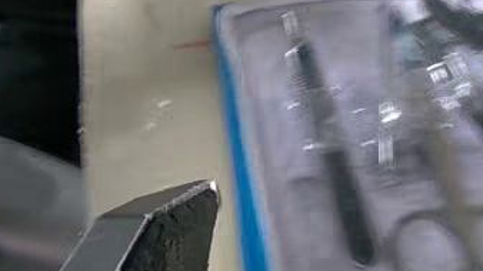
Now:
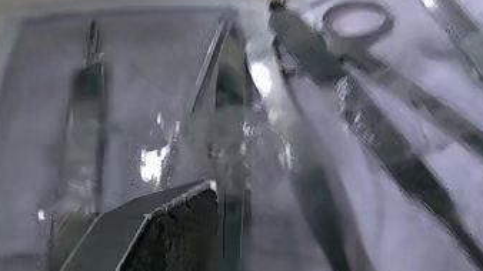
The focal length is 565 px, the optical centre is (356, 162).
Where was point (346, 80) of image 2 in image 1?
out of view
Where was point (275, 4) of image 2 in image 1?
out of view
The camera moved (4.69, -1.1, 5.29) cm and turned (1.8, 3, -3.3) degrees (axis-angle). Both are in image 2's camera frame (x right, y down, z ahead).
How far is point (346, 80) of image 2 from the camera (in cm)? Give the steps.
Match in image 1: out of view, so can't triangulate
Estimated depth ≈ 16.3 cm
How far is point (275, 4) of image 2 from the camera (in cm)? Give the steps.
Match in image 1: out of view, so can't triangulate
Estimated depth ≈ 19.3 cm
